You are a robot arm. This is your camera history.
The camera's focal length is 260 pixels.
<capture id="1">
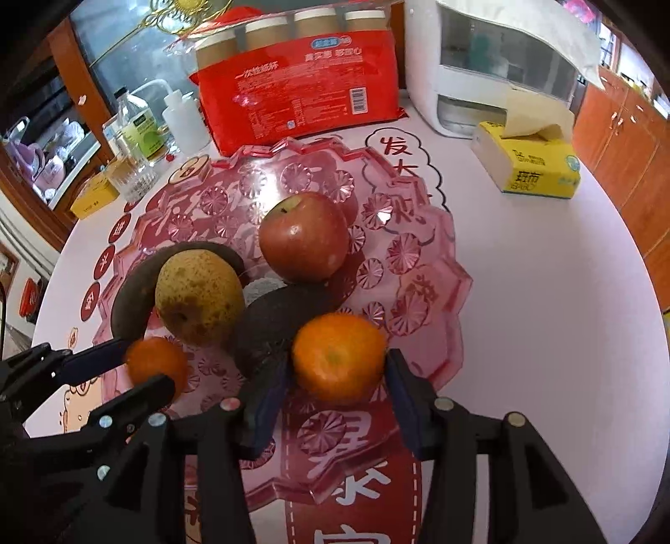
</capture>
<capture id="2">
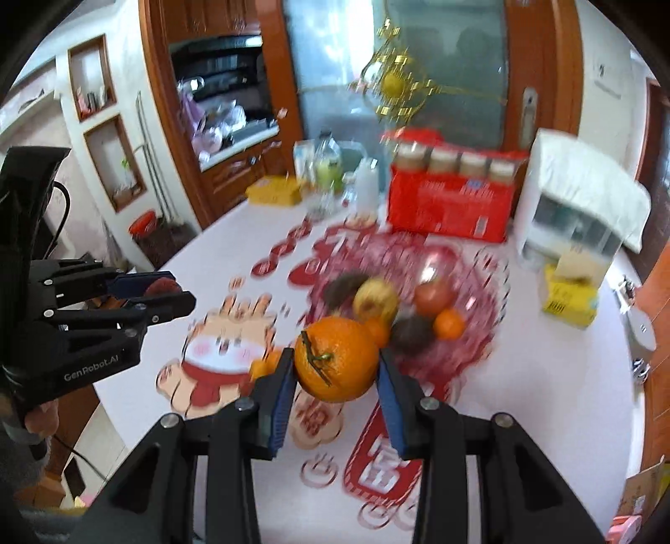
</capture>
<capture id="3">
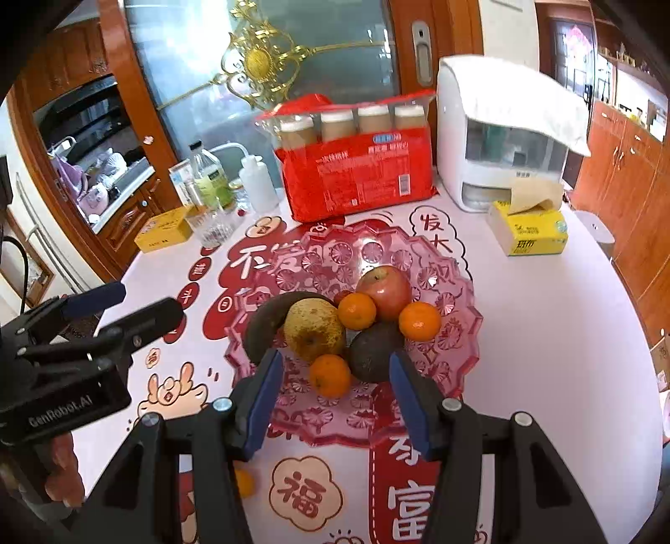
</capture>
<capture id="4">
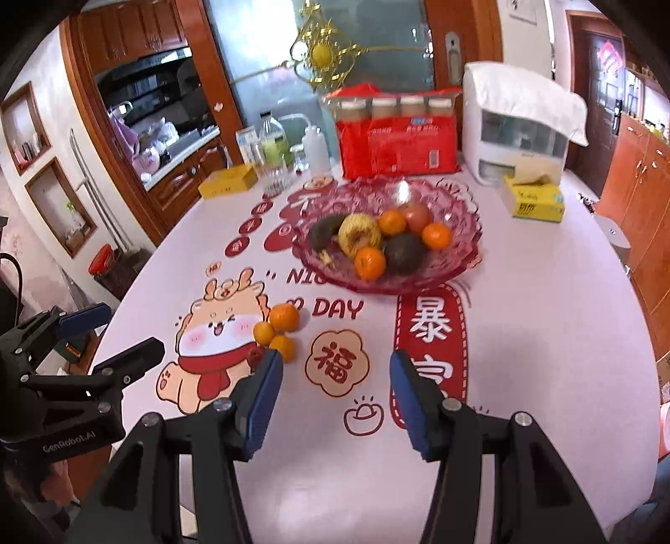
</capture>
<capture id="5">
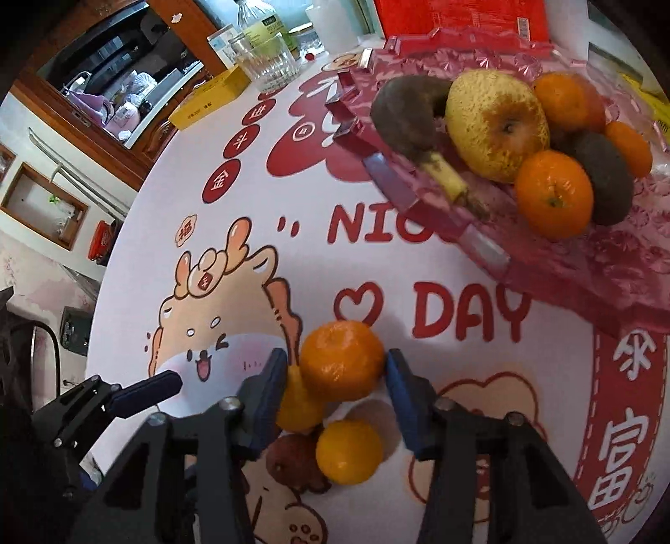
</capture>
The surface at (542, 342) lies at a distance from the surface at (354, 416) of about 0.112m.
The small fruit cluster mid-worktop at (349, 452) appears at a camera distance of 0.097m.
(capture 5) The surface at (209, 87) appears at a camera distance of 0.334m.
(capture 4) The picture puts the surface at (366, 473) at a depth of 0.218m.
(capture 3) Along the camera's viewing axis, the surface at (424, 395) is 0.083m out.
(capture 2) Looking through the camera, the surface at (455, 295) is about 0.389m away.
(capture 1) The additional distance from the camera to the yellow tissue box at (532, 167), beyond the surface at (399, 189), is 0.027m.
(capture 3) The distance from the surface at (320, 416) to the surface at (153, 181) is 1.810m.
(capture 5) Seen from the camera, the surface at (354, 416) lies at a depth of 0.127m.
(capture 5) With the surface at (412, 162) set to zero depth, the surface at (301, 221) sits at 0.084m.
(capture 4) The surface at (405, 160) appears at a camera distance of 0.521m.
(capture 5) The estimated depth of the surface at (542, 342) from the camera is 0.103m.
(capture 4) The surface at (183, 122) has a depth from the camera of 1.543m.
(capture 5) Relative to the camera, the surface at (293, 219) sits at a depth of 0.187m.
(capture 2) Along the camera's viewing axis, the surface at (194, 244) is 0.643m out.
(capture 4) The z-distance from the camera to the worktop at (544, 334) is 0.266m.
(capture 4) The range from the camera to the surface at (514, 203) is 0.397m.
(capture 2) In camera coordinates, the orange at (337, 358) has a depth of 0.100m.
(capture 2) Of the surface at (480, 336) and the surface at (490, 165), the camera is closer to the surface at (480, 336).
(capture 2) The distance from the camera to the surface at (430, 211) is 0.509m.
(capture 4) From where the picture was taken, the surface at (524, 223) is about 0.402m away.
